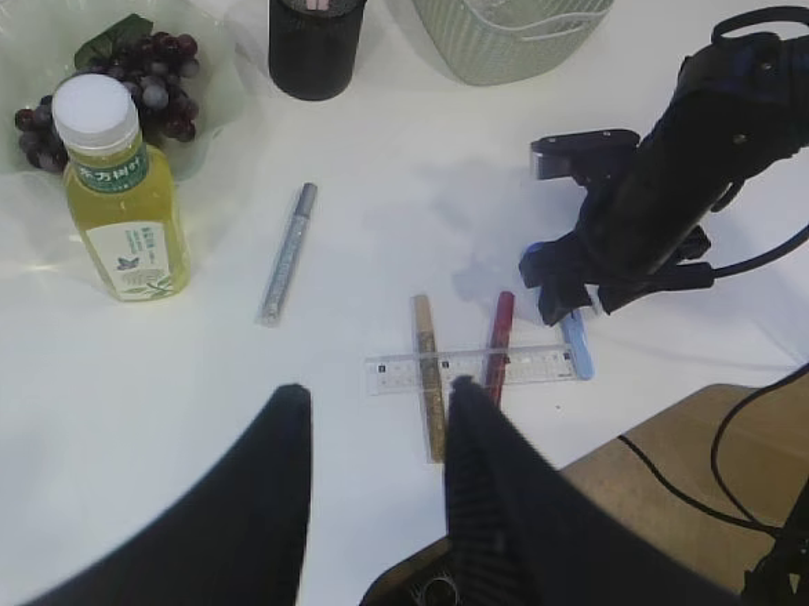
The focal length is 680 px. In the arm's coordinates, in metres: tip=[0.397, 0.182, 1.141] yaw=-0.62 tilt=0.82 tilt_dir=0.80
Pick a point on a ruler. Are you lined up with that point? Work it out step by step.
Ruler: at (392, 374)
Spot straight below the gripper: (283, 534)
Error right in the picture ≈ 0.076 m
Error up in the picture ≈ 0.112 m
Picture right, in the arm's axes = (cos(yaw), sin(yaw)) = (cos(-0.62), sin(-0.62)) = (0.814, -0.581)
Picture up, in the arm's axes = (-sin(yaw), cos(yaw)) = (0.581, 0.814)
Move = error right × picture right + error up × picture up = 0.076 × (0.814, -0.581) + 0.112 × (0.581, 0.814) = (0.127, 0.047) m
New position = tip + move = (0.397, 0.182) + (0.127, 0.047) = (0.524, 0.229) m
Length of the move = √(0.127² + 0.047²) = 0.135 m
Lined up (within 0.02 m)? 0.135 ≥ 0.02, so no
